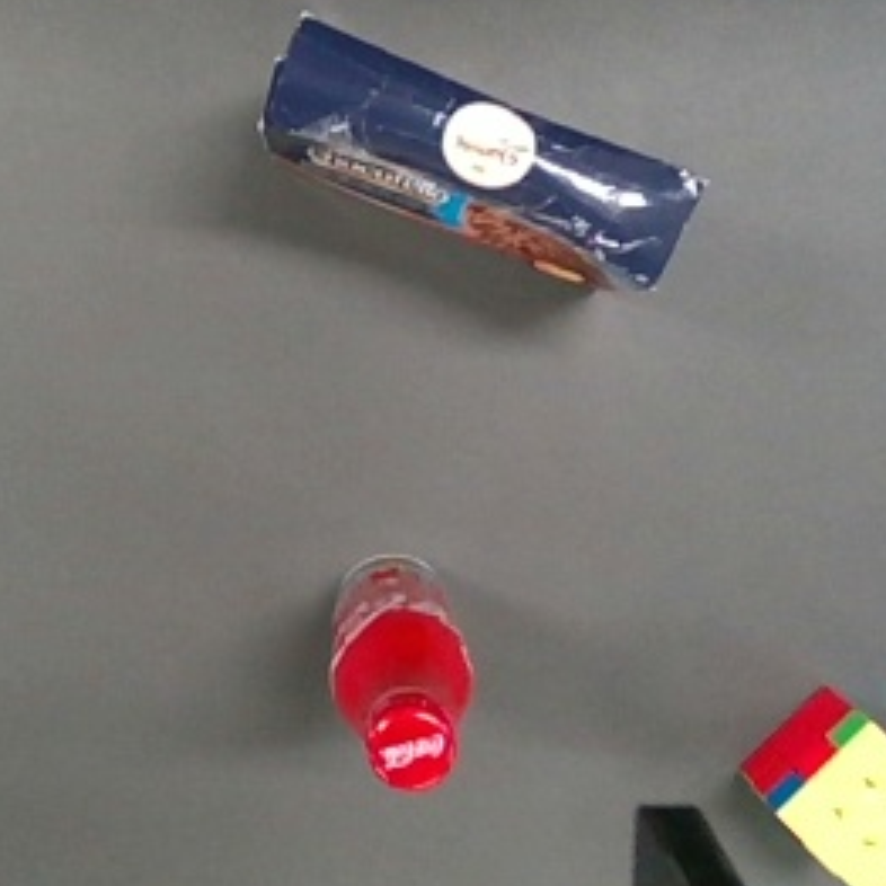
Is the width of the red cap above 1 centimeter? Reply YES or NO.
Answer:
YES
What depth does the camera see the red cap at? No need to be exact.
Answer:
41 centimeters
